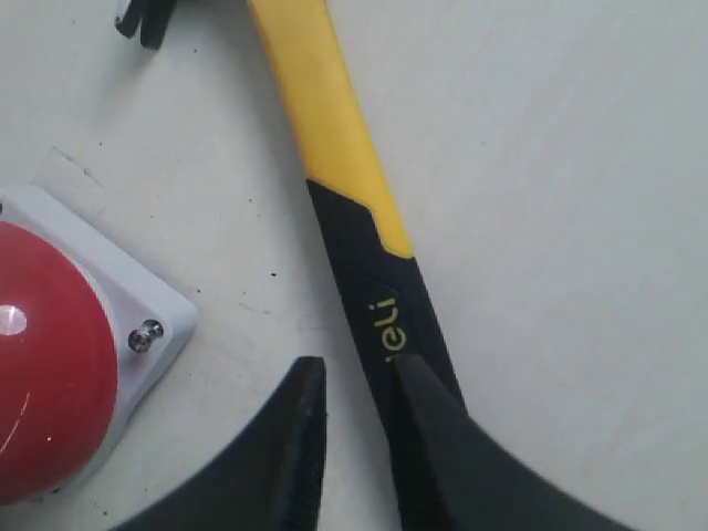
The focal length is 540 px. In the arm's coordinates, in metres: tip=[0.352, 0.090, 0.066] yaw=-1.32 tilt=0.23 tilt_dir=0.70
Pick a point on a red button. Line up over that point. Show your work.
Red button: pixel (58, 347)
Going straight down, the gripper lands at: (372, 320)
Offset right in the picture ≈ -0.088 m
Offset up in the picture ≈ -0.003 m
Picture right, in the arm's axes = (cos(yaw), sin(yaw)) = (cos(-1.32), sin(-1.32)) = (0.248, -0.969)
Picture up, in the arm's axes = (-sin(yaw), cos(yaw)) = (0.969, 0.248)
Move = offset right × picture right + offset up × picture up = -0.088 × (0.248, -0.969) + (-0.003) × (0.969, 0.248) = (-0.025, 0.085) m
New position = tip + move = (0.352, 0.090) + (-0.025, 0.085) = (0.327, 0.175) m
Length of the move = √((-0.025)² + 0.085²) = 0.089 m
Lined up to begin with (within 0.02 m)? 0.089 ≥ 0.02, so no
